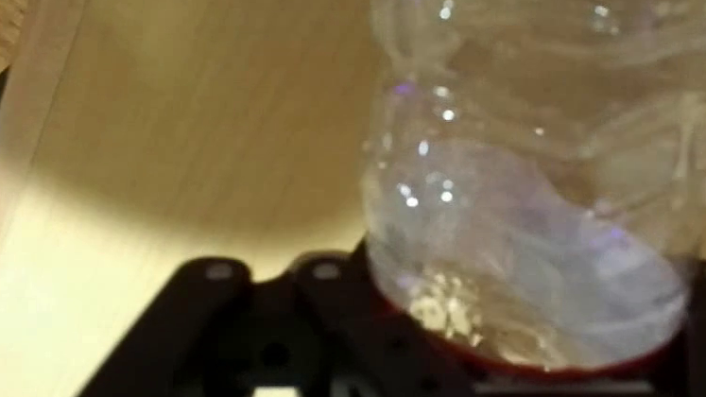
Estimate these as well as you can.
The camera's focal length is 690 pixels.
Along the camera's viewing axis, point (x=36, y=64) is 24.1 centimeters out.
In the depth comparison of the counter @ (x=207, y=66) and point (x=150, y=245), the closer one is the counter @ (x=207, y=66).
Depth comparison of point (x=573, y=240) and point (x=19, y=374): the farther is point (x=19, y=374).
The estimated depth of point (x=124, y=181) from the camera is 26.4 centimeters.
